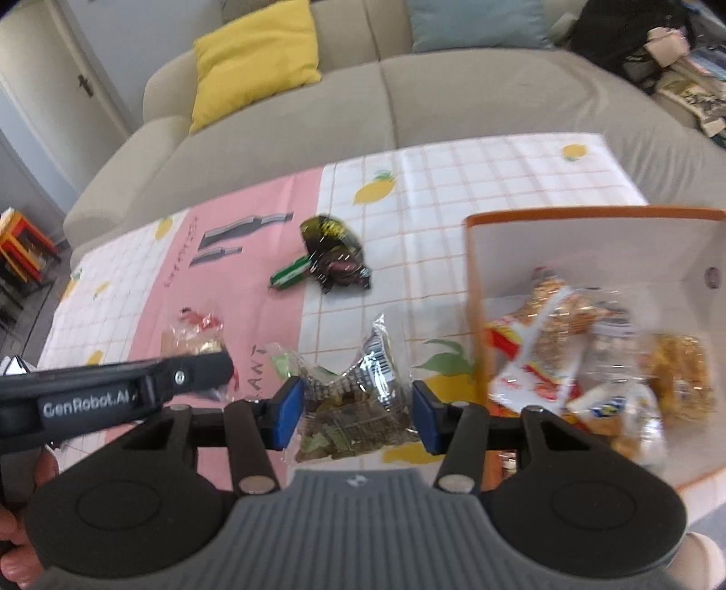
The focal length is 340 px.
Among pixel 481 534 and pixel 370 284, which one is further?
pixel 370 284

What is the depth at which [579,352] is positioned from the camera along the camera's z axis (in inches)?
9.37

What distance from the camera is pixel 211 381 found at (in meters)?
0.132

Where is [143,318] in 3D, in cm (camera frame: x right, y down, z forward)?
(-33.3, 1.9, 45.2)

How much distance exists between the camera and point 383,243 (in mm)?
399

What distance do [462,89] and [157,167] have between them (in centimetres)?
88.3

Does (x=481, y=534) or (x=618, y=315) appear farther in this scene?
(x=618, y=315)

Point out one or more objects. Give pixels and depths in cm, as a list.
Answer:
- greenish snack packet [359, 404]: 13.1 cm
- table [499, 181]: 41.4 cm

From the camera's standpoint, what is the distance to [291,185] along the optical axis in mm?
531

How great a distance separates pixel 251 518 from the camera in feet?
0.143

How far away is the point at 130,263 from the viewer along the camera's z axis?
56.1 centimetres

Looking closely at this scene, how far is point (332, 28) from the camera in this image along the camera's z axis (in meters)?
0.835

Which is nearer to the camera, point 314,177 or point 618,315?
point 618,315

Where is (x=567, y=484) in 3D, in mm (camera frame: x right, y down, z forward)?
(41, 34, 50)

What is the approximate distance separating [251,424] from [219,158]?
0.766 meters

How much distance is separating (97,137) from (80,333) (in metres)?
2.472

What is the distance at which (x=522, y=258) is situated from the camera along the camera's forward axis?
0.264 meters

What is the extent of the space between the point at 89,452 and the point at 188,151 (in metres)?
0.789
